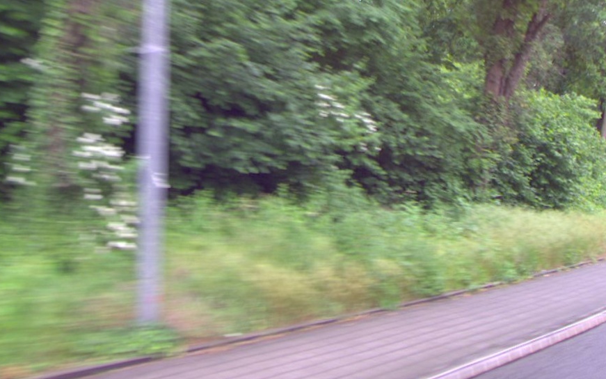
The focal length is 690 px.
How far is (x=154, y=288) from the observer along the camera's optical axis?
6590 millimetres

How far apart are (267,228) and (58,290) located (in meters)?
2.95

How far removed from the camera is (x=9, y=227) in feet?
24.9

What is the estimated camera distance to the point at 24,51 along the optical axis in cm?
848

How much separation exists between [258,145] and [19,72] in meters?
3.99

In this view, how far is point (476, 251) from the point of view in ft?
35.1

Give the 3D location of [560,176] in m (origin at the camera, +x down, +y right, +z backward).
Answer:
(-0.35, 7.14, -20.83)

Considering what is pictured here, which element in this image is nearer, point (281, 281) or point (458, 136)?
point (281, 281)

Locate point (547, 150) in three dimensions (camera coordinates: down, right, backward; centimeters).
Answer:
(-104, 671, -2057)

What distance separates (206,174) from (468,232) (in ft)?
16.2

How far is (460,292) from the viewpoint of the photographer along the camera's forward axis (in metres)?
9.38

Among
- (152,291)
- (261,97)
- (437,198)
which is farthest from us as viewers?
(437,198)

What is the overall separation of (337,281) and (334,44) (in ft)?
23.7

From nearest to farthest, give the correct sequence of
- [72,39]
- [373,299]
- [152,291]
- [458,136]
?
[152,291] → [72,39] → [373,299] → [458,136]

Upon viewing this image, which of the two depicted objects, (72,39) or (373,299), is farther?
(373,299)

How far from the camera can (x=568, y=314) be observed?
838 centimetres

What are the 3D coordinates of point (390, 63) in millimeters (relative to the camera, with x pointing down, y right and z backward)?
(-2827, 2000, -16683)

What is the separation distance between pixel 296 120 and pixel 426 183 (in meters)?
7.46

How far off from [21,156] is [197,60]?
4143 mm

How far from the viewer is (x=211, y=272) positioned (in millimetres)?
7070

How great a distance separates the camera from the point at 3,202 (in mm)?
8976

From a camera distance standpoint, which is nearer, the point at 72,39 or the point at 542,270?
the point at 72,39

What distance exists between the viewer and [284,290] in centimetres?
668
